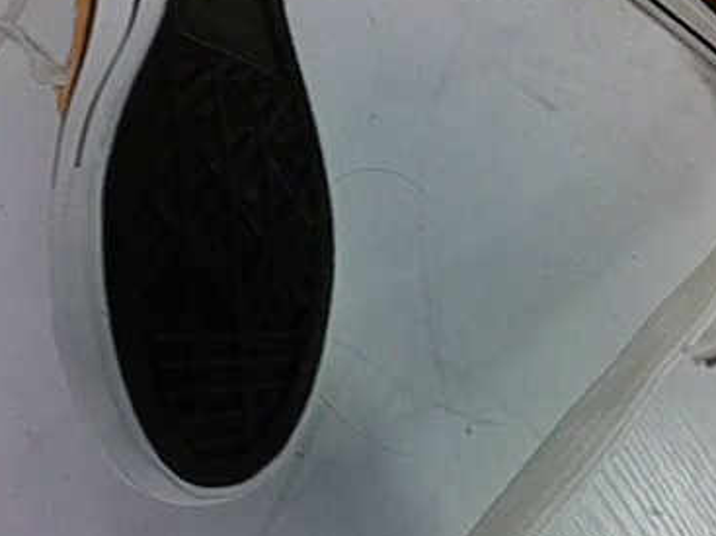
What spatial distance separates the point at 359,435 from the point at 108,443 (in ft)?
0.286

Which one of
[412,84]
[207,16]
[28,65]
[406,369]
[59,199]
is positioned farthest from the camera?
[28,65]

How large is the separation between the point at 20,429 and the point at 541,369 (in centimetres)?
19.1

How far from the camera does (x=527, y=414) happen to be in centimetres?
19.6

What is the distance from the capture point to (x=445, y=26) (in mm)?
229

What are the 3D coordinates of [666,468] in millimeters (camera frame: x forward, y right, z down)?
(184, 95, 62)

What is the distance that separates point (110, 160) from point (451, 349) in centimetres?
11.7

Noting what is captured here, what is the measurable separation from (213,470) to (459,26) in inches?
6.72

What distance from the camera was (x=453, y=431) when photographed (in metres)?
0.199

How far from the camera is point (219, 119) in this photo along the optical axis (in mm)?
177

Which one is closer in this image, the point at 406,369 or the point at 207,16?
the point at 207,16

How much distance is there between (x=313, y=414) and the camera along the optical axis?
209 mm

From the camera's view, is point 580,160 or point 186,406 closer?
point 186,406

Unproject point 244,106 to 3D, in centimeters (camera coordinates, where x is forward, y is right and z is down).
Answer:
(19.0, -3.4, -4.7)

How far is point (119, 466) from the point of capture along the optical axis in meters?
0.142

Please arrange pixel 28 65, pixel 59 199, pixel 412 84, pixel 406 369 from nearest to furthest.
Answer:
1. pixel 59 199
2. pixel 406 369
3. pixel 412 84
4. pixel 28 65

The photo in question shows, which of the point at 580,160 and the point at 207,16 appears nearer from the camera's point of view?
the point at 207,16

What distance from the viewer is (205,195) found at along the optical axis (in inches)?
6.53

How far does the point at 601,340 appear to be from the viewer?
0.196 m

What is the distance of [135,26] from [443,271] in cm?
11.9

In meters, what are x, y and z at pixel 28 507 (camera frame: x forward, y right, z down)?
(0.221, -0.128, 0.087)

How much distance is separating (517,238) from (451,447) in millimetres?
69

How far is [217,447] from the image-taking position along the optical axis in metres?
0.154
